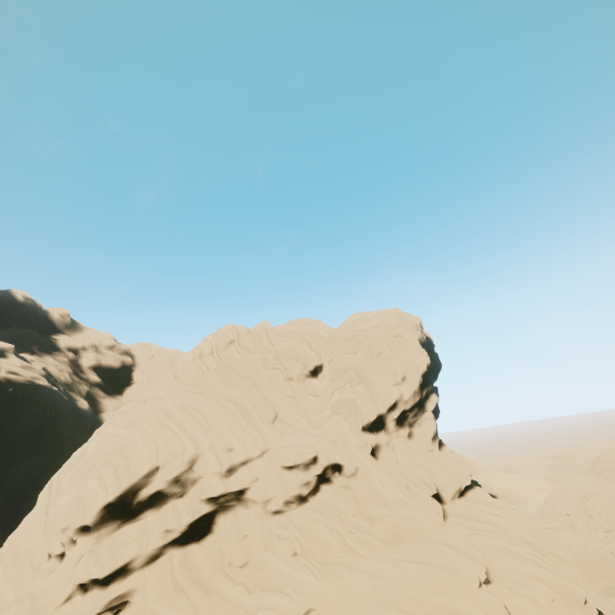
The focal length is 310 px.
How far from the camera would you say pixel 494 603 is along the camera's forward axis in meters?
19.1

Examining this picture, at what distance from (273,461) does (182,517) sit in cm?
842

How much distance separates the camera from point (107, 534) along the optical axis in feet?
80.7

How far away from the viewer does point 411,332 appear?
37.8m

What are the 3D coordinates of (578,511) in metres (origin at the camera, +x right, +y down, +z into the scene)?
(51.95, 39.08, 58.84)

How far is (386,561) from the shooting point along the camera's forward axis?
74.7 feet

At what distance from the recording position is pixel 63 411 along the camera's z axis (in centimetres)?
6141

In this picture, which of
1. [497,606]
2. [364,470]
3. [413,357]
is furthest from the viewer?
[413,357]

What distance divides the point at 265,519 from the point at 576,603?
2187 cm

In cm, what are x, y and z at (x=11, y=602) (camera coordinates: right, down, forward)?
(-2443, 2435, 2534)

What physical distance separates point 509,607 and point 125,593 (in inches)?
1067

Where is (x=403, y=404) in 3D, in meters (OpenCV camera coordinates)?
(9.94, 10.04, 31.95)

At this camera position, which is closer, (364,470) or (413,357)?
(364,470)

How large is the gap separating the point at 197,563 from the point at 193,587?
1.50 metres

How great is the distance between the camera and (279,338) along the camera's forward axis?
44031 millimetres

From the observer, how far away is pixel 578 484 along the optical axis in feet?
201

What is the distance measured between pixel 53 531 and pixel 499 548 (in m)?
35.6

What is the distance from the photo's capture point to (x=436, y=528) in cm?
2444

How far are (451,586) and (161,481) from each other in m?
22.8

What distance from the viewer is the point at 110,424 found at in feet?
103

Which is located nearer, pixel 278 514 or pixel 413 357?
pixel 278 514

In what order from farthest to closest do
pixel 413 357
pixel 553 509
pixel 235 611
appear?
pixel 553 509 > pixel 413 357 > pixel 235 611

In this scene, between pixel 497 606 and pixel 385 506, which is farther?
pixel 385 506
